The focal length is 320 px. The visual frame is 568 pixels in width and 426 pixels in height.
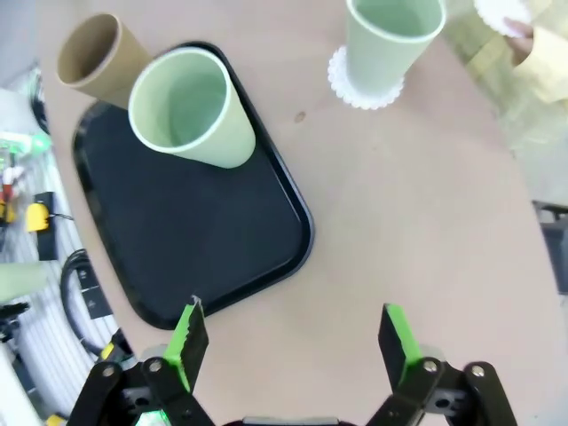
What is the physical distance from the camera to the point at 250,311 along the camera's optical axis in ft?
1.27

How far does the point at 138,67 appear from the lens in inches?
11.06

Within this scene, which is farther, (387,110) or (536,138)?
(536,138)

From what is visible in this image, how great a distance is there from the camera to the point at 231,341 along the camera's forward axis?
389 millimetres

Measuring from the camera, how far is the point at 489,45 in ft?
1.36

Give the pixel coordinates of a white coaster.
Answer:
[499, 11]

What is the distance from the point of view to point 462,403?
0.08 metres

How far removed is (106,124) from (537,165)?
164.6cm

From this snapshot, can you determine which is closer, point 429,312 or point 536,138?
point 429,312

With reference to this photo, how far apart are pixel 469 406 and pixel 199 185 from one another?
36.5 cm

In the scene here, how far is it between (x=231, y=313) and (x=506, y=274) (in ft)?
1.20

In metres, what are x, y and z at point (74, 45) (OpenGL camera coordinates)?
(-0.223, 0.188, -0.247)

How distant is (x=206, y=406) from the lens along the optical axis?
395mm

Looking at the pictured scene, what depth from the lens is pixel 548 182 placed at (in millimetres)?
1166

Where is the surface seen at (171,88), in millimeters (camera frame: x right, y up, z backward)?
(-104, 124, -262)

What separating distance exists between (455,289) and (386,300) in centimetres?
9.3

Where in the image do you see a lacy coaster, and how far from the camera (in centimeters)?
(342, 82), 36.7 centimeters

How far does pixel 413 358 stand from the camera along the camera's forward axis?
3.75 inches
